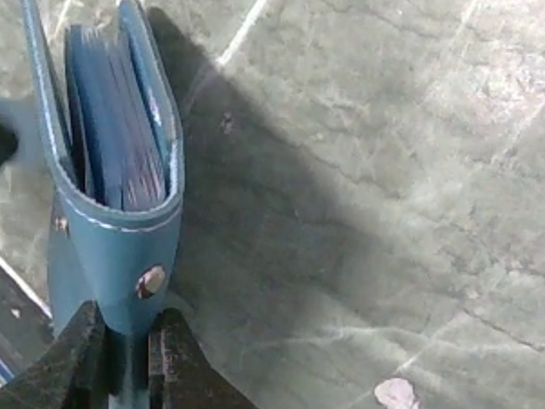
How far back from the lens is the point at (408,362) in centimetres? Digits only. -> 14.9
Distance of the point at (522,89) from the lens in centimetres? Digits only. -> 11.7
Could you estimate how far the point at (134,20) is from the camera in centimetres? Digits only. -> 15.2
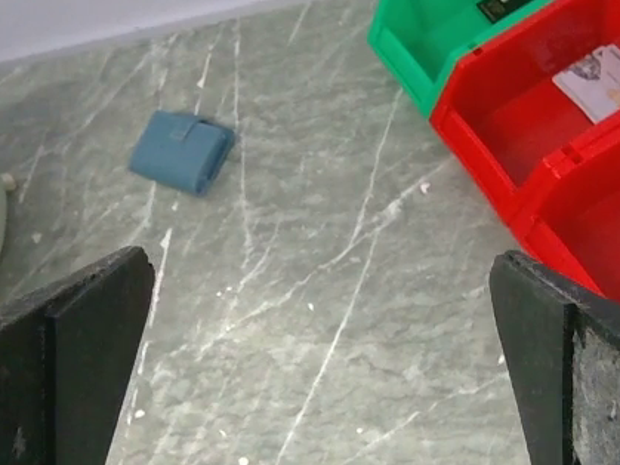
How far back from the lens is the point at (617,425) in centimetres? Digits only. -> 8.3
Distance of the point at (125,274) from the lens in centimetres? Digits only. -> 13.6
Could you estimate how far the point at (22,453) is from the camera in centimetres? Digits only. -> 9.6
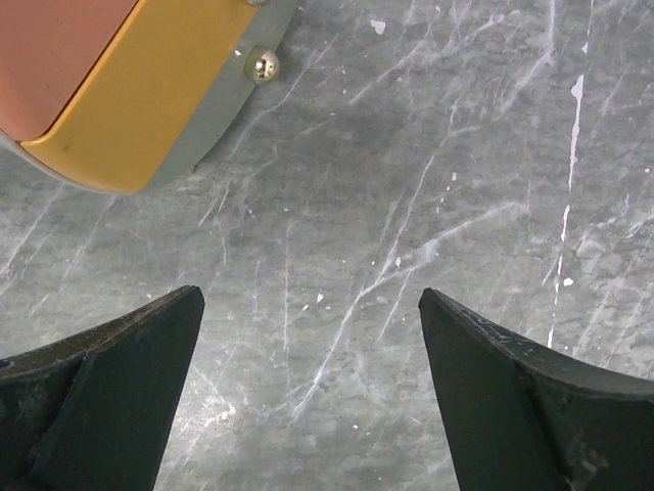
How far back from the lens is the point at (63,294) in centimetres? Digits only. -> 28.8
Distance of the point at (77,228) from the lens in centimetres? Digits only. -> 29.1
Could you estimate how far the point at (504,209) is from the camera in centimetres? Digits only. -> 32.5
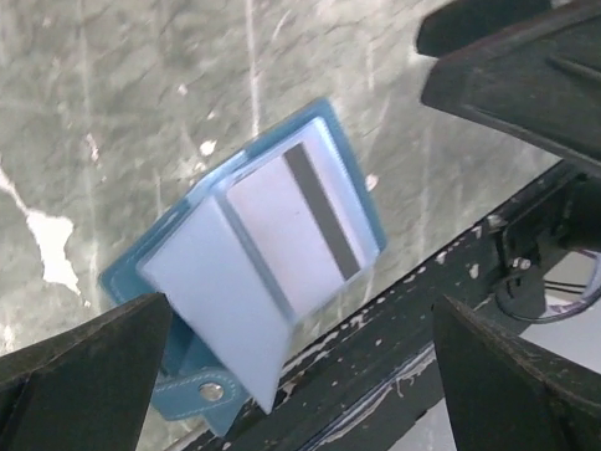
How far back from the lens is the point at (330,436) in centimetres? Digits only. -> 31.2
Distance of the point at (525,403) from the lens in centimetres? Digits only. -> 8.9
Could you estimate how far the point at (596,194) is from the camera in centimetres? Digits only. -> 38.3
